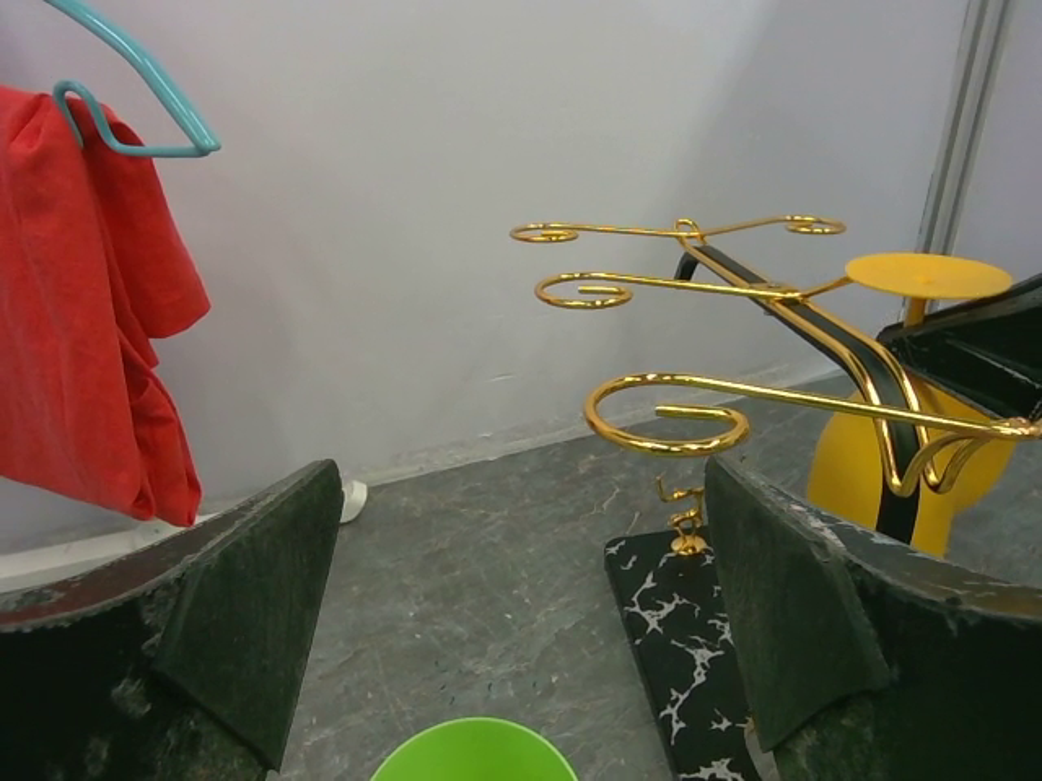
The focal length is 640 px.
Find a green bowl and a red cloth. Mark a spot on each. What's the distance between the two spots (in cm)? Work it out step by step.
Green bowl: pixel (464, 749), depth ≈ 25.3 cm
Red cloth: pixel (100, 280), depth ≈ 31.5 cm
Difference across the image ≈ 27.5 cm
Depth difference = 31.5 − 25.3 = 6.2 cm
Straight-line distance = √(difference across the image² + depth difference²) = √(27.5² + 6.2²) = 28.2 cm
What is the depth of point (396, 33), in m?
0.518
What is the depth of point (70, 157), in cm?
29.5
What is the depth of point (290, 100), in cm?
51.4
